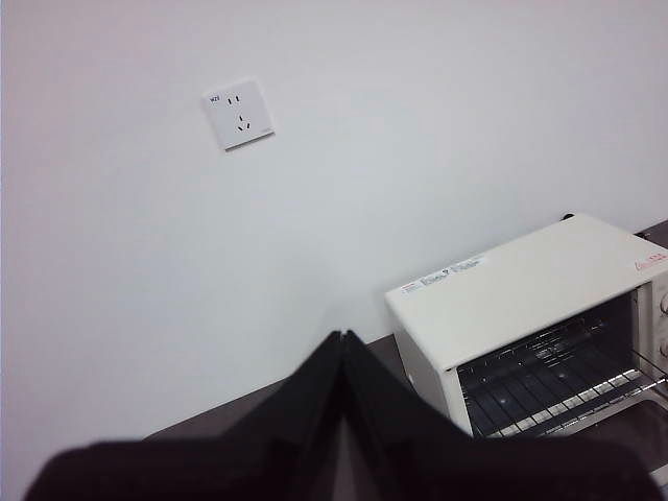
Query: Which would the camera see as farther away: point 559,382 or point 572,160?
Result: point 572,160
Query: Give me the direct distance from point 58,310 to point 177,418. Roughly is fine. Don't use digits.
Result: three hundred four millimetres
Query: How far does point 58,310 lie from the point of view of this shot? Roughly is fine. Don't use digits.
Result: eight hundred three millimetres
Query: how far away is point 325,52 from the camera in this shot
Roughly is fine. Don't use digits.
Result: seven hundred fifty-four millimetres
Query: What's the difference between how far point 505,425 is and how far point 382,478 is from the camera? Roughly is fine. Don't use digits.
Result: five hundred eighty-nine millimetres
